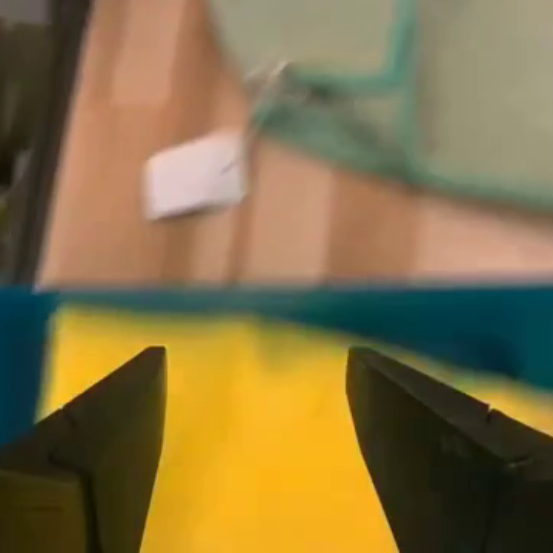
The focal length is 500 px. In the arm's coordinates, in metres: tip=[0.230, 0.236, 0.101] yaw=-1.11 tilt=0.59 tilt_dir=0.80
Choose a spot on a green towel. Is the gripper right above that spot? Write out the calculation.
Green towel: pixel (512, 102)
Spot straight below the gripper: (287, 368)
Error right in the image ≈ 0.102 m
Error up in the image ≈ 0.117 m
Image right, in the arm's axes = (cos(yaw), sin(yaw)) = (cos(-1.11), sin(-1.11)) = (0.445, -0.896)
Image up, in the arm's axes = (-sin(yaw), cos(yaw)) = (0.896, 0.445)
Move = error right × image right + error up × image up = 0.102 × (0.445, -0.896) + 0.117 × (0.896, 0.445) = (0.150, -0.039) m
New position = tip + move = (0.230, 0.236) + (0.150, -0.039) = (0.380, 0.197) m
Distance to move = √(0.150² + (-0.039)²) = 0.155 m
Lined up (within 0.02 m)? 0.155 ≥ 0.02, so no
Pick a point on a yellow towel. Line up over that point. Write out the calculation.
Yellow towel: pixel (263, 481)
Spot straight below the gripper: (287, 368)
Error right in the image ≈ -0.010 m
Error up in the image ≈ -0.043 m
Image right, in the arm's axes = (cos(yaw), sin(yaw)) = (cos(-1.11), sin(-1.11)) = (0.445, -0.896)
Image up, in the arm's axes = (-sin(yaw), cos(yaw)) = (0.896, 0.445)
Move = error right × image right + error up × image up = -0.010 × (0.445, -0.896) + (-0.043) × (0.896, 0.445) = (-0.043, -0.010) m
New position = tip + move = (0.230, 0.236) + (-0.043, -0.010) = (0.187, 0.226) m
Distance to move = √((-0.043)² + (-0.010)²) = 0.044 m
Already lined up (within 0.02 m)? 0.044 ≥ 0.02, so no
